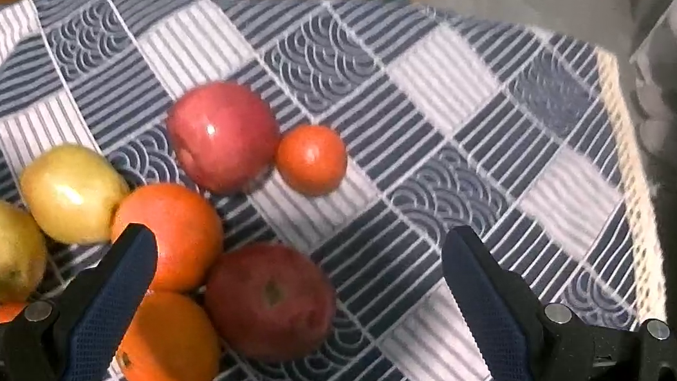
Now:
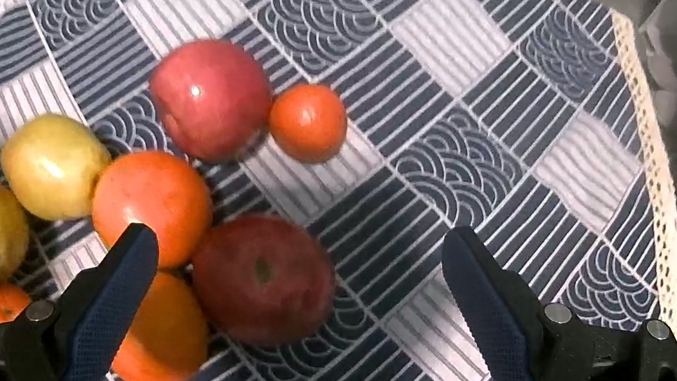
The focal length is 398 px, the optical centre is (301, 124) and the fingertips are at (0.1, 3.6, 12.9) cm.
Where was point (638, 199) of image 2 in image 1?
[619, 227]
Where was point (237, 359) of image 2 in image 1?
[244, 375]
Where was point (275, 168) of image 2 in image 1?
[280, 201]
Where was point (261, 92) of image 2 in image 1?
[270, 132]
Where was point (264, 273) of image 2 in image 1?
[273, 295]
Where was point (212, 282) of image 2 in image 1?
[223, 303]
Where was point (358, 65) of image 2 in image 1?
[356, 106]
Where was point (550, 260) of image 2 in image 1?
[534, 285]
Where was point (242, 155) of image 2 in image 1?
[250, 188]
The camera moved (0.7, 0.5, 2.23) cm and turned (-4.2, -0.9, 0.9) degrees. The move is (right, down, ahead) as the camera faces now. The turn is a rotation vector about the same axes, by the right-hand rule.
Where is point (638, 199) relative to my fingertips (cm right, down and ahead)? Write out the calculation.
Match in image 1: (619, 227)
Lens distortion: too large to triangulate
Estimated depth ≈ 21.2 cm
Right of the camera ≈ 25.1 cm
Down from the camera ≈ 5.5 cm
From the fingertips = (right, down, depth) − fingertips = (25.1, 5.5, 21.2) − (0.1, 3.6, 12.9) = (25.0, 1.9, 8.3) cm
If I closed now, would that point be between the fingertips? no
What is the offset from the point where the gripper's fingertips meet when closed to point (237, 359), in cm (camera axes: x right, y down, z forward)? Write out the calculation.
Match in image 1: (244, 375)
Lens distortion: too large to triangulate
Estimated depth ≈ 19.3 cm
Right of the camera ≈ -3.6 cm
Down from the camera ≈ 13.1 cm
From the fingertips = (right, down, depth) − fingertips = (-3.6, 13.1, 19.3) − (0.1, 3.6, 12.9) = (-3.7, 9.5, 6.4) cm
If I closed now, would that point be between the fingertips? no
